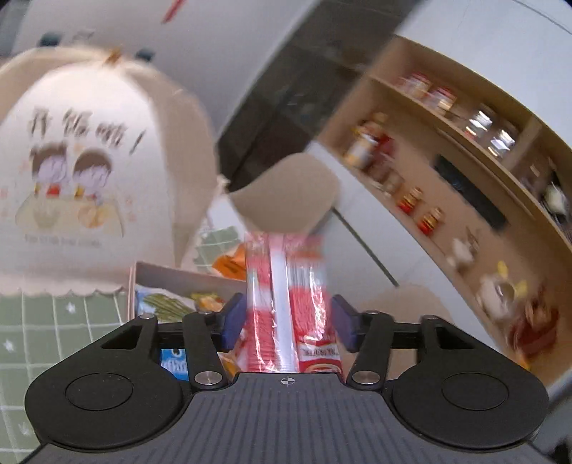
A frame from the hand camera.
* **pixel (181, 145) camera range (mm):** 474
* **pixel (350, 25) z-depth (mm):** 1228
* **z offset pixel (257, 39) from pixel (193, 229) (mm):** 975
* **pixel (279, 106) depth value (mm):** 1562
